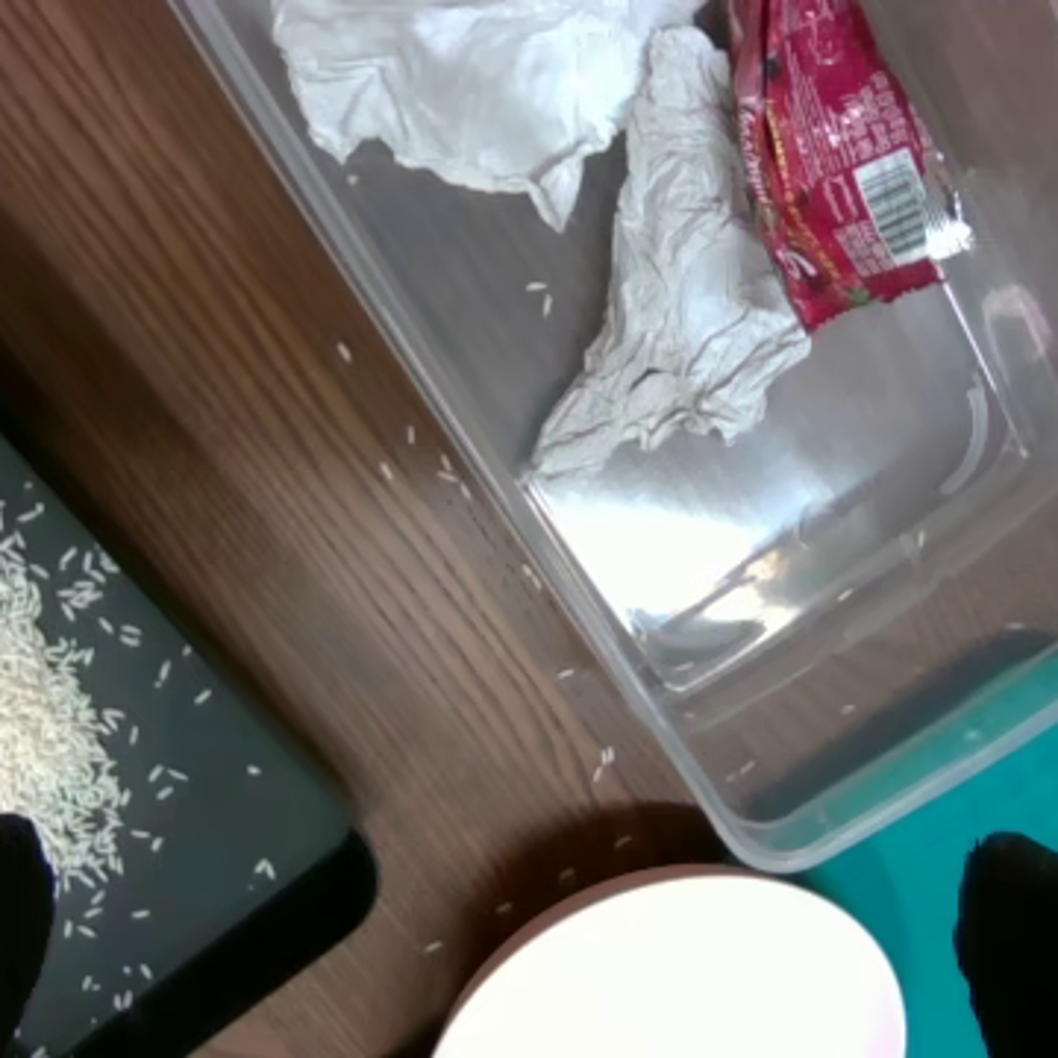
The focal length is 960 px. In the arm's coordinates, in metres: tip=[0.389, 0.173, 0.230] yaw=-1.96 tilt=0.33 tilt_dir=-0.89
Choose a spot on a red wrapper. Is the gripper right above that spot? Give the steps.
Red wrapper: pixel (836, 142)
Where the gripper would land: (395, 513)
Offset right in the picture ≈ 0.128 m
Offset up in the picture ≈ 0.115 m
Picture right, in the arm's axes = (cos(yaw), sin(yaw)) = (cos(-1.96), sin(-1.96)) = (-0.379, -0.925)
Picture up, in the arm's axes = (-sin(yaw), cos(yaw)) = (0.925, -0.379)
Move = offset right × picture right + offset up × picture up = 0.128 × (-0.379, -0.925) + 0.115 × (0.925, -0.379) = (0.058, -0.162) m
Goal = tip + move = (0.389, 0.173) + (0.058, -0.162) = (0.447, 0.011) m
Length of the move = √(0.058² + (-0.162)²) = 0.172 m
Lined up (within 0.02 m)? 0.172 ≥ 0.02, so no
